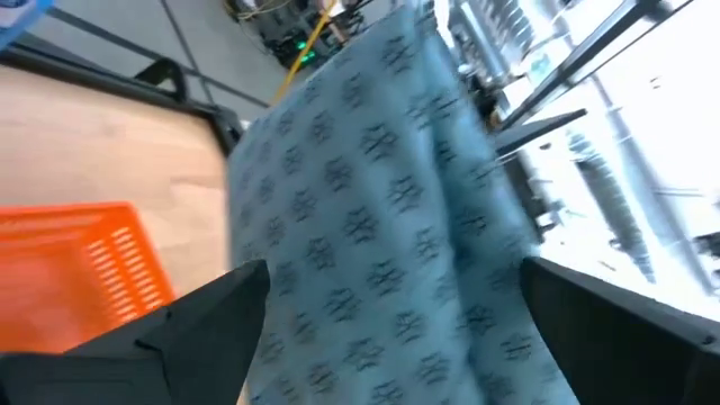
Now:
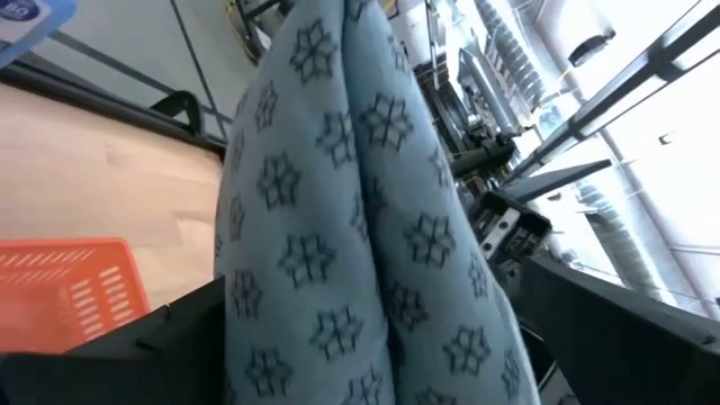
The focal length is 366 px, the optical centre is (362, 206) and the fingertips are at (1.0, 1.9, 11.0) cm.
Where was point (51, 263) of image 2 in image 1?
[68, 226]
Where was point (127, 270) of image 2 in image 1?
[137, 230]
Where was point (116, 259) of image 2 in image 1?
[125, 221]
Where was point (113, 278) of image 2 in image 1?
[124, 237]
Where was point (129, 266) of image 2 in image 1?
[138, 226]
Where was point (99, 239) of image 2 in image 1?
[108, 203]
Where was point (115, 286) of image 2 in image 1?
[127, 244]
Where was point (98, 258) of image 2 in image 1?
[108, 220]
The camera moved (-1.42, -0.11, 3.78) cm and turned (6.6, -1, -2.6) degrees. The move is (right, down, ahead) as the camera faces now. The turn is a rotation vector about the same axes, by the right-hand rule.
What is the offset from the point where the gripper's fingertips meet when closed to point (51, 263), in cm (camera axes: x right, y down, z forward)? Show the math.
Same point in image 1: (68, 226)
Lens distortion: small
Without the rotation = (68, 226) rotated by (-6.6, 1, 2.6) degrees = (74, 255)
Disparity in x = 74 − 51 = 23 px
Pixels from centre = 74 − 362 = -288 px
Depth = (focal length × move right − pixels from centre × move ahead) ÷ disparity = (366 × (-1.42) − (-288) × 3.78) ÷ 23 = (-519.72 − (-1088.64)) ÷ 23 = 568.92 ÷ 23 = 24.7 cm
Right of the camera ≈ -21.3 cm
Down from the camera ≈ 4.0 cm
From the fingertips = (right, down, depth) − fingertips = (-21.3, 4.0, 24.7) − (1.0, 1.9, 11.0) = (-22.3, 2.1, 13.7) cm
Is that point where the fingertips would close? no
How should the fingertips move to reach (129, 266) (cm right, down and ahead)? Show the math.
Same point in image 1: (138, 226)
Lens distortion: small, but the point shifts too little to triangulate reliably
Estimated depth ≈ 28.1 cm
Right of the camera ≈ -18.1 cm
Down from the camera ≈ 4.6 cm
From the fingertips = (right, down, depth) − fingertips = (-18.1, 4.6, 28.1) − (1.0, 1.9, 11.0) = (-19.1, 2.7, 17.1) cm
Is that point where the fingertips would close? no
